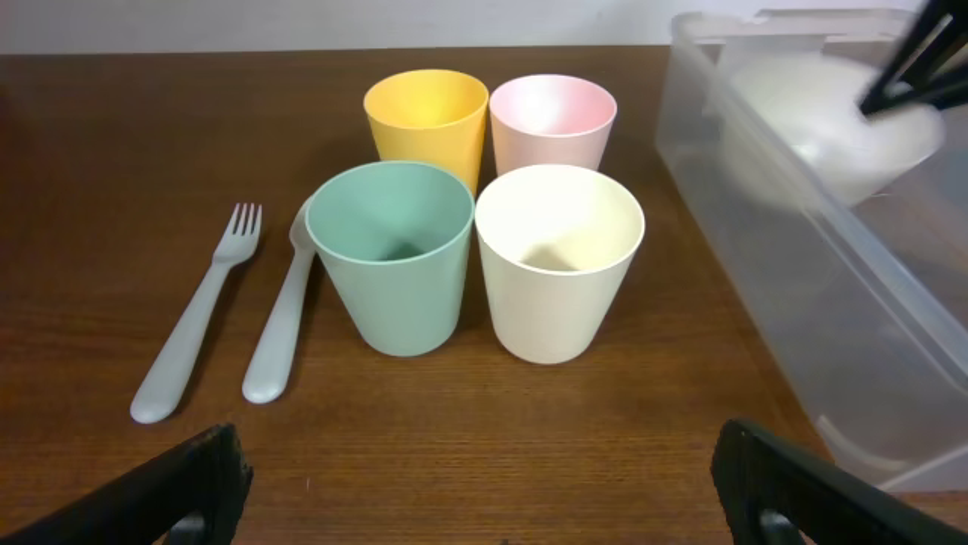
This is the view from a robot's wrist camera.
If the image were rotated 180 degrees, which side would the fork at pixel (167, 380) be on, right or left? Right
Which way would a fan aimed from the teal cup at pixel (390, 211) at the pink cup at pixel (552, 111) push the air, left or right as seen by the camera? Right
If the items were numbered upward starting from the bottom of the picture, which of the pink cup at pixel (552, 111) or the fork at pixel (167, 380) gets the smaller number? The fork
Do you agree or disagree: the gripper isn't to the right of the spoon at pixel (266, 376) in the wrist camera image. Disagree
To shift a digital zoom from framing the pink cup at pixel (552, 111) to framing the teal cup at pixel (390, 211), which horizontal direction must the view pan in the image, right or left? Left
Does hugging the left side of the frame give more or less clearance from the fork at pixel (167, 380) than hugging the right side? Less
